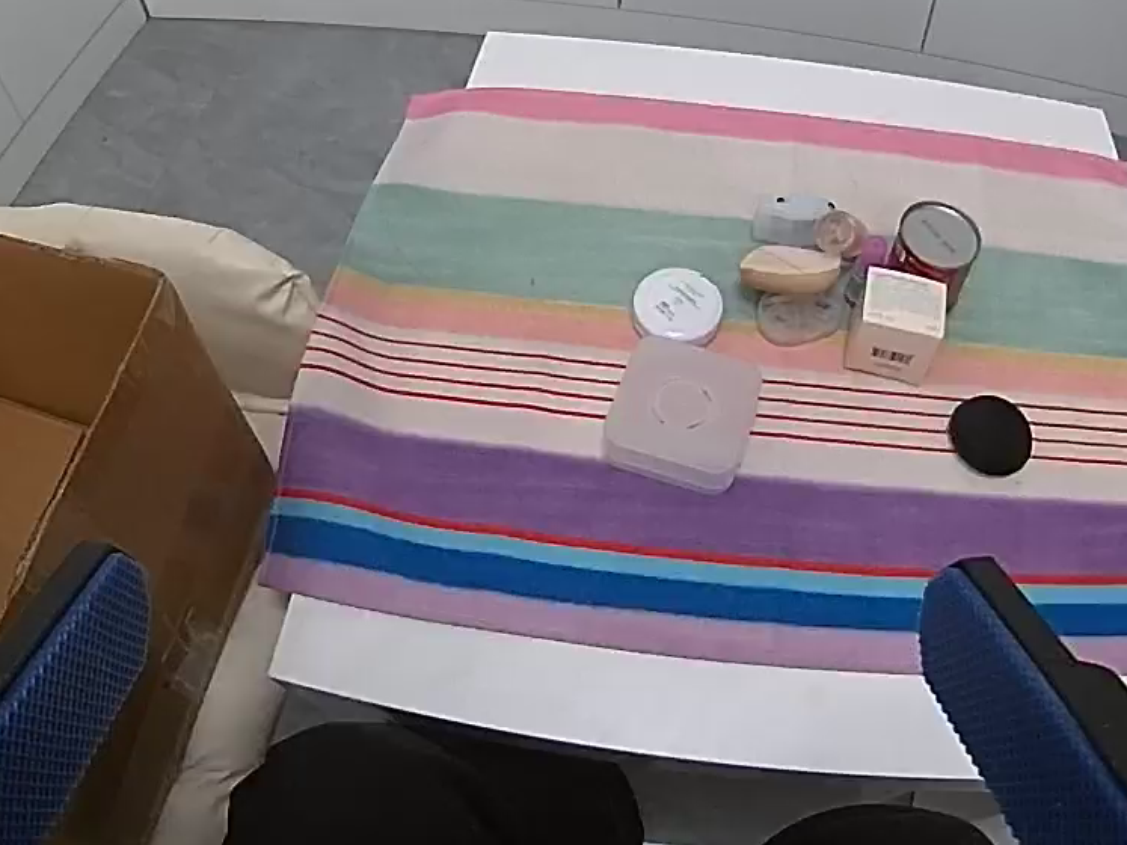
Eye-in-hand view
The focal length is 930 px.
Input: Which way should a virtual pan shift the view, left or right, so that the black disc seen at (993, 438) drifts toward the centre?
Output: Right.
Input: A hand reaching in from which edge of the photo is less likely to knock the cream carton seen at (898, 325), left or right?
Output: Left.
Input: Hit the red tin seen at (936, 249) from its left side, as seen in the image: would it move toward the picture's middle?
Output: No.
